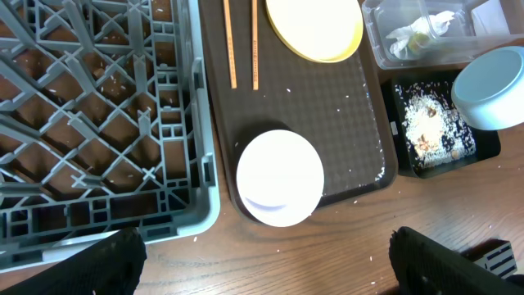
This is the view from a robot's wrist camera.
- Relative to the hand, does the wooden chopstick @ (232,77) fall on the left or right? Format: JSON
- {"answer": "left"}
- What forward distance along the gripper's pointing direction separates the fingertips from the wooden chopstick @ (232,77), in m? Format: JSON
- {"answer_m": 0.306}
